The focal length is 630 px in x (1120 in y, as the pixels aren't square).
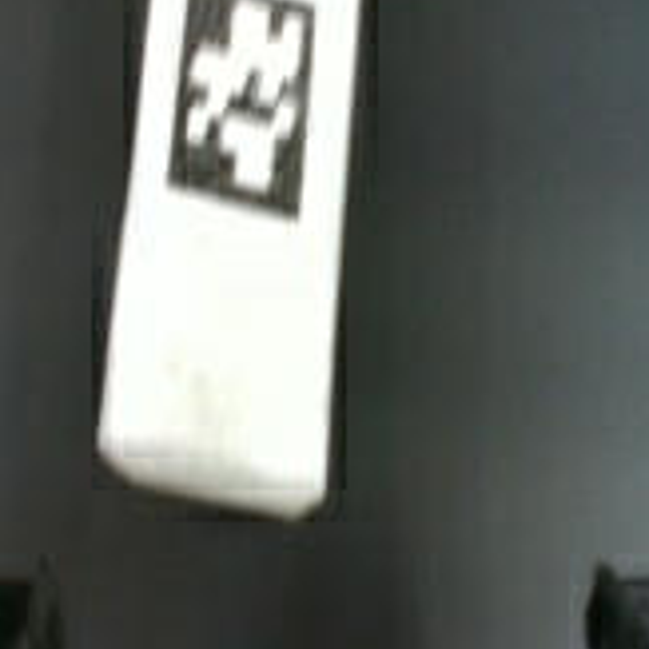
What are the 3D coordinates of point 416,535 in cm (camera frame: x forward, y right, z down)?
(11.7, 1.7, 2.2)

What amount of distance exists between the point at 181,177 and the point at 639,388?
0.092 meters

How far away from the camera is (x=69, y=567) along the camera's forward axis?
10.8 centimetres

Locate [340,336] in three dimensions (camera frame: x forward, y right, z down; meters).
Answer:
(0.120, 0.003, 0.001)

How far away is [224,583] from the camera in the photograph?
0.111 metres

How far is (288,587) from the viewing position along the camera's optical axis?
11.3 centimetres

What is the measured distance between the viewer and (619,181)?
132mm

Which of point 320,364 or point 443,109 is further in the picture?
point 443,109

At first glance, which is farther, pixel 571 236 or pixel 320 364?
pixel 571 236

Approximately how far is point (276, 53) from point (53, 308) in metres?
0.052

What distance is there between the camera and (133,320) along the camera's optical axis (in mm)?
86

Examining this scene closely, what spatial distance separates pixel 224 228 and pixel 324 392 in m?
0.019

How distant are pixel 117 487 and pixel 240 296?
3.9 centimetres

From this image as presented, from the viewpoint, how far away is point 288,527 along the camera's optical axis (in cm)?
11.4

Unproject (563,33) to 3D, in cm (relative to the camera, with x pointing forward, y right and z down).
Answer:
(13.5, 5.0, -3.4)

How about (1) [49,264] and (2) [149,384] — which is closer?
(2) [149,384]

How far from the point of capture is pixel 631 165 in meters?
0.133

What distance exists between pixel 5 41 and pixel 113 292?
1.41 inches

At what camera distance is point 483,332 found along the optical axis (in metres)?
0.124

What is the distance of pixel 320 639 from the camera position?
112 mm
